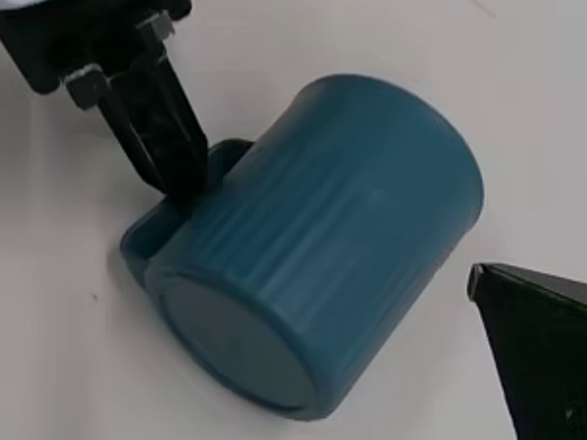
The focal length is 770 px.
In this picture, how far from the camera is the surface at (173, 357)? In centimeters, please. 25.8 cm
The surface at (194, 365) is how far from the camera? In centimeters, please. 25.8 cm
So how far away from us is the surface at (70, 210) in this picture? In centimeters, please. 27.9 cm
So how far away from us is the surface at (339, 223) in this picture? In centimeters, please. 22.3 cm
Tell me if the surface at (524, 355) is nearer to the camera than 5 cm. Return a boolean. False
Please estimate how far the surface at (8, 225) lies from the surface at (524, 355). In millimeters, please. 219 mm
